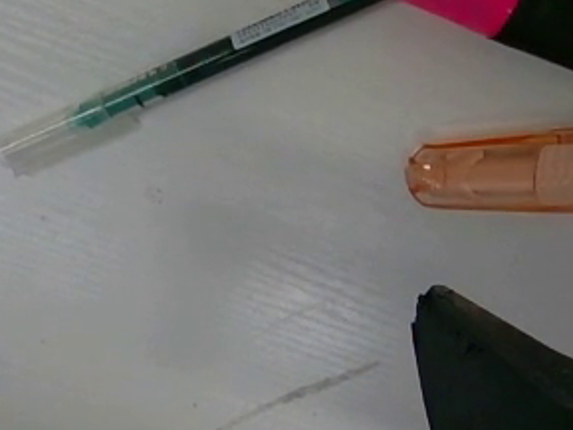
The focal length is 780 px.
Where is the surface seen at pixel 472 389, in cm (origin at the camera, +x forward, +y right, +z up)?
(11.9, 2.7, -2.6)

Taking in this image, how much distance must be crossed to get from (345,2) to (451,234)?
81mm

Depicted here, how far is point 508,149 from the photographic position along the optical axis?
0.24 meters

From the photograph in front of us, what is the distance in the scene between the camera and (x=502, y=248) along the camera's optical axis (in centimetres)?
25.5

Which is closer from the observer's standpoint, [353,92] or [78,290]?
[353,92]

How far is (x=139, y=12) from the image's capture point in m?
0.23

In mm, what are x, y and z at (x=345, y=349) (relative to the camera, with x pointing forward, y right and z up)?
(267, 20, -45)

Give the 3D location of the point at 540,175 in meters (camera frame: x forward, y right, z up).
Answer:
(0.235, 0.074, 0.012)

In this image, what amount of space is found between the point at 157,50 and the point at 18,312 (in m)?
0.10

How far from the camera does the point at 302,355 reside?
26.8 centimetres

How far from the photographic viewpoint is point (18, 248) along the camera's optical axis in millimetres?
257

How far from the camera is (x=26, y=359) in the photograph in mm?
270

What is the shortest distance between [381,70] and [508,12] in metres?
0.04

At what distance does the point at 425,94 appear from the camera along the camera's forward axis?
23.9 centimetres

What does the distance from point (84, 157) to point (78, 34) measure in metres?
0.04

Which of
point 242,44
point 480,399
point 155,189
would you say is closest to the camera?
point 480,399

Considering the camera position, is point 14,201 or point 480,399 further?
point 14,201

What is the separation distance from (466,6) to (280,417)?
0.15 meters

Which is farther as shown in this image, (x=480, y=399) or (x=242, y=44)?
(x=242, y=44)

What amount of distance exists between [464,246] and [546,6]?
79 millimetres

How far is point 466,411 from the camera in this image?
0.12m

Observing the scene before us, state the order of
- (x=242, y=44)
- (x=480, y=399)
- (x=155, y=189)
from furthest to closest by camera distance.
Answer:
(x=155, y=189)
(x=242, y=44)
(x=480, y=399)

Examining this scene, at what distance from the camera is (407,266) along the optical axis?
25.7 centimetres
